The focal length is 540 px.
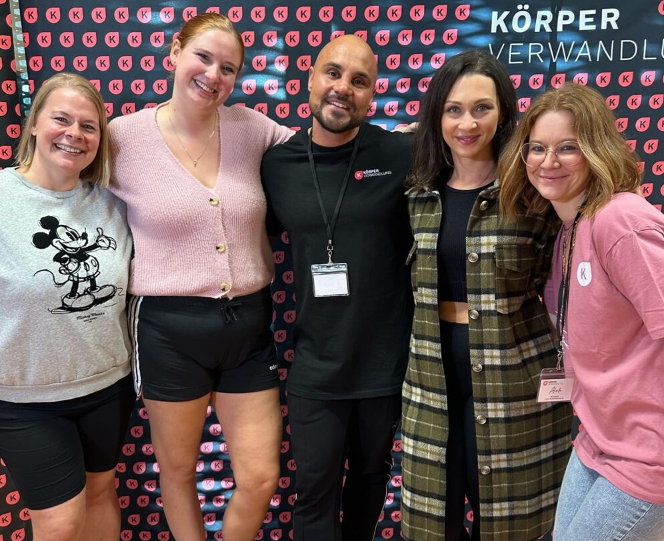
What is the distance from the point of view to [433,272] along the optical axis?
1779 millimetres

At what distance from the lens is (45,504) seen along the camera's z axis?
1865 millimetres

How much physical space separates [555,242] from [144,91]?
1813 mm

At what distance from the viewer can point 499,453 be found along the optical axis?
1.75 meters

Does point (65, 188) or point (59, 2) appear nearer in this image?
point (65, 188)

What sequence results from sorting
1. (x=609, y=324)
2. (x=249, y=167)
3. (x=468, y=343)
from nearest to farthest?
(x=609, y=324) < (x=468, y=343) < (x=249, y=167)

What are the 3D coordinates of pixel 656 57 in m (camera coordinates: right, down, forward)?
(1.37, -0.90, 2.29)

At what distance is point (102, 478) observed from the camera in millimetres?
2089

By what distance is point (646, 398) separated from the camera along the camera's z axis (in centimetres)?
133

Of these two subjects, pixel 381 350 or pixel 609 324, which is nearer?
pixel 609 324

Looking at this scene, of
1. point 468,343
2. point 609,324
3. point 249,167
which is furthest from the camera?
point 249,167

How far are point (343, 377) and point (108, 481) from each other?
3.38 ft

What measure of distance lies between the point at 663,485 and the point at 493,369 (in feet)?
1.80

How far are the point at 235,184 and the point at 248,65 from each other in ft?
2.11

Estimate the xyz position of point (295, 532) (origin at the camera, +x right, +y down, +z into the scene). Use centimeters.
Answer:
(-14, 101, 207)

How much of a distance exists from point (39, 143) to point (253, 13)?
105 centimetres

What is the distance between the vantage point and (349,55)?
1.97 meters

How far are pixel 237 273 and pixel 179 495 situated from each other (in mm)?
992

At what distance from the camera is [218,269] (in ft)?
6.51

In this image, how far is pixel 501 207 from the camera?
1.69 meters

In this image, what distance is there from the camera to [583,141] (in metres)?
1.45

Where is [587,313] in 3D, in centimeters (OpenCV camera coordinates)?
(68, 11, 143)
